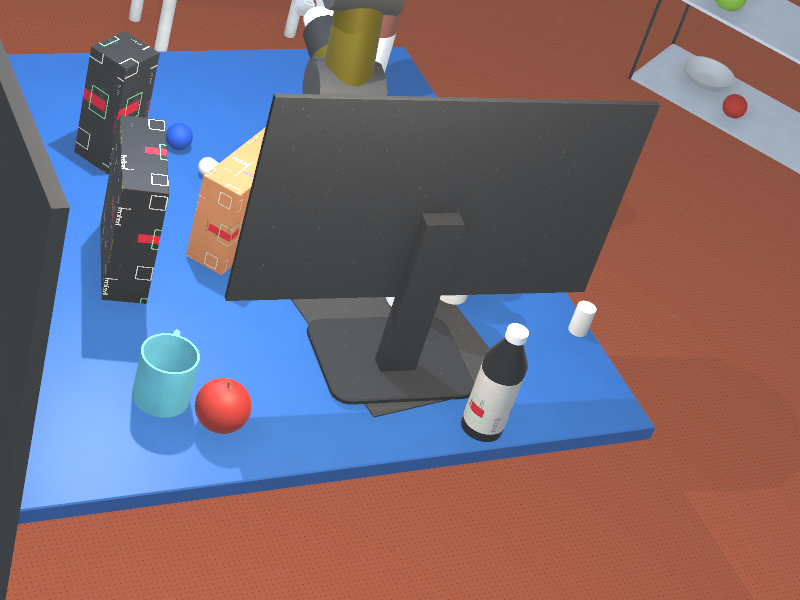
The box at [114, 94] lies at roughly 2.70 m from the camera.
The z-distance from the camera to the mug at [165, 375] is 2.37 m.
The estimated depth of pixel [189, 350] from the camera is 2.43 m.
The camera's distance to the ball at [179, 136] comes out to 2.85 m.
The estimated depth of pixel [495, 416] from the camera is 2.51 m.
